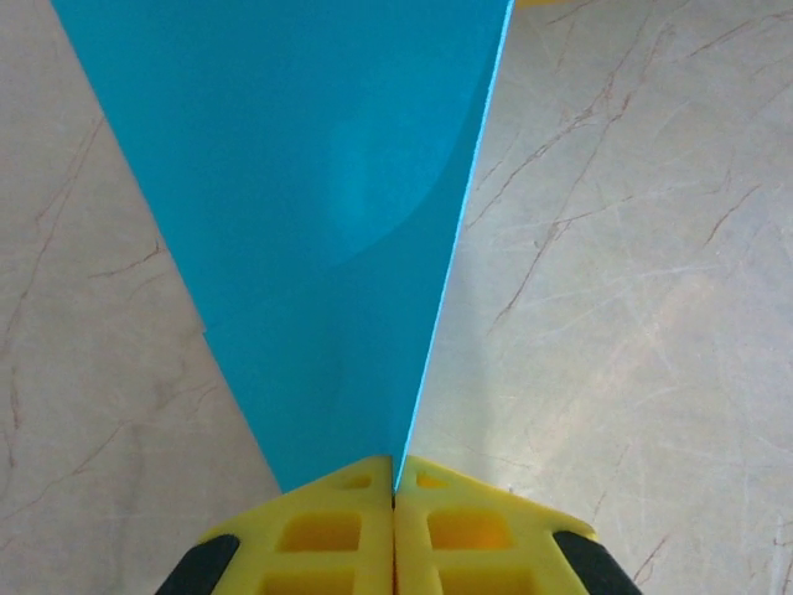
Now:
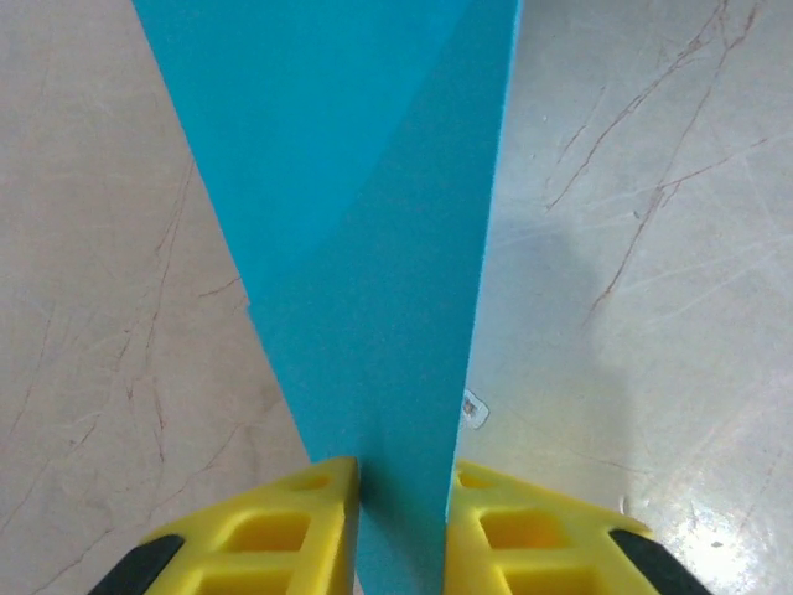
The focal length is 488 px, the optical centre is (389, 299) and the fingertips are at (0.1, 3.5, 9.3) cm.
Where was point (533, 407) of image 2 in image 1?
[439, 407]
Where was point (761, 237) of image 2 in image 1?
[624, 273]
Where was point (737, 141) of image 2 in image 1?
[612, 195]
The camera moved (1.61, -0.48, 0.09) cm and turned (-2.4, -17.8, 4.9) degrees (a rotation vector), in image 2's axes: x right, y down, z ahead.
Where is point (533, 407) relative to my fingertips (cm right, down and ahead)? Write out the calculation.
Match in image 1: (439, 407)
Lens distortion: small
Corrected for the turn = (439, 407) rotated by (2.4, 17.8, -4.9) degrees = (611, 382)
Disparity in x = 611 - 533 = 78 px
Pixels from centre = 611 - 389 = 222 px
Depth = (focal length * move right - pixels from centre * move ahead) / disparity = (488 * 1.61 - 222 * 0.09) / 78 = (785.68 - 19.98) / 78 = 765.7 / 78 = 9.8 cm
Right of the camera = (x - centre x) * depth / focal length = (533 - 389) * 9.8 / 488 = 2.9 cm
Down from the camera = (y - centre y) * depth / focal length = (407 - 299) * 9.8 / 488 = 2.2 cm
Offset = (right, down, depth) - fingertips = (2.9, 2.2, 9.8) - (0.1, 3.5, 9.3) = (2.8, -1.3, 0.5) cm
Between the fingers? maybe
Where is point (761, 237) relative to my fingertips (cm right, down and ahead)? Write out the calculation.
Match in image 1: (624, 273)
Lens distortion: small
Corrected for the turn = (624, 273) rotated by (2.4, 17.8, -4.9) degrees = (849, 211)
Disparity in x = 849 - 761 = 88 px
Pixels from centre = 849 - 389 = 460 px
Depth = (focal length * move right - pixels from centre * move ahead) / disparity = (488 * 1.61 - 460 * 0.09) / 88 = (785.68 - 41.4) / 88 = 744.28 / 88 = 8.5 cm
Right of the camera = (x - centre x) * depth / focal length = (761 - 389) * 8.5 / 488 = 6.5 cm
Down from the camera = (y - centre y) * depth / focal length = (237 - 299) * 8.5 / 488 = -1.1 cm
Offset = (right, down, depth) - fingertips = (6.5, -1.1, 8.5) - (0.1, 3.5, 9.3) = (6.4, -4.6, -0.8) cm
Between the fingers? no
